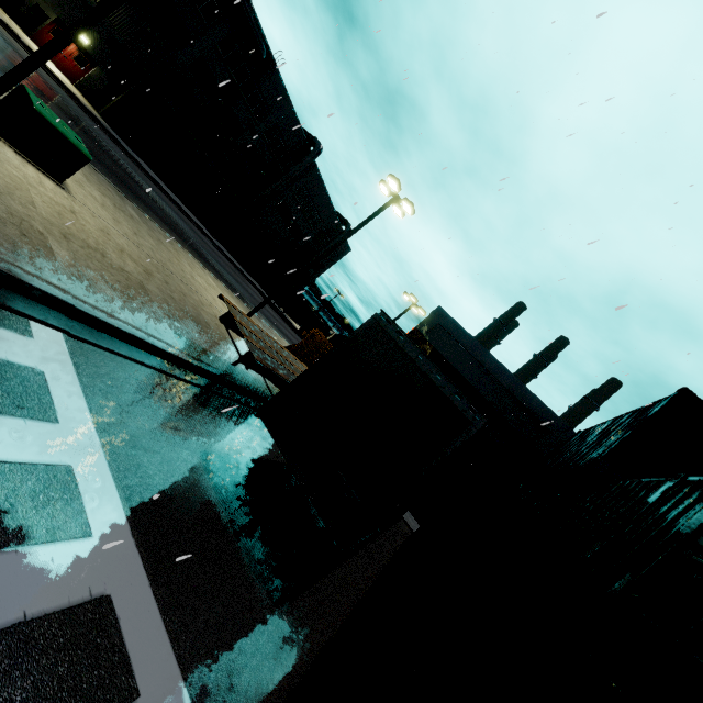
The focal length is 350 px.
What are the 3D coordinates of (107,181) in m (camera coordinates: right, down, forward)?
(-9.26, -6.43, 13.31)

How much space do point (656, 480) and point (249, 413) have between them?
8683 millimetres

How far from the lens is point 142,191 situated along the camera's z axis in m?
20.7

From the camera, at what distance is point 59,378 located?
4.51 metres

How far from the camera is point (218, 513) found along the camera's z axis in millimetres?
5410

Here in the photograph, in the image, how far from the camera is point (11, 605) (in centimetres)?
254

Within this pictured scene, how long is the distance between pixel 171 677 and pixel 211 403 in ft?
17.9

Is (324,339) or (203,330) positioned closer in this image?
(203,330)

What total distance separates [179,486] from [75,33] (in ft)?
31.6

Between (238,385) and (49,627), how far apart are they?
7.26m

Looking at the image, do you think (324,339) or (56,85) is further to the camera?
(56,85)

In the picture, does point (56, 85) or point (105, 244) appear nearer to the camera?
point (105, 244)

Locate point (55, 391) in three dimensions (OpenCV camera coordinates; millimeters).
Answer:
(-3615, 490, 4293)

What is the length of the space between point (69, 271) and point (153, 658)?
596 centimetres

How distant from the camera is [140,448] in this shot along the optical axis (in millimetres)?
4914

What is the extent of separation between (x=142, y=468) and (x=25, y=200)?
573 centimetres

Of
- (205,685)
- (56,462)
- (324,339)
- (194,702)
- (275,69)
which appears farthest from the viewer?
(275,69)

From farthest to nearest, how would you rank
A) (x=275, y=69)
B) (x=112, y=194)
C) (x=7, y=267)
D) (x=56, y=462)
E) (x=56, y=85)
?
(x=275, y=69)
(x=56, y=85)
(x=112, y=194)
(x=7, y=267)
(x=56, y=462)

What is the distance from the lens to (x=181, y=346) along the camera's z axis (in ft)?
26.8

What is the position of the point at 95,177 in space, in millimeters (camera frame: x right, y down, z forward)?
(-8893, -6037, 12188)

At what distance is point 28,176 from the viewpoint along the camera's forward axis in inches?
292

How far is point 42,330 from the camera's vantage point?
4.86 meters

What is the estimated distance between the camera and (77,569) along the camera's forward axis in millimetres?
3088
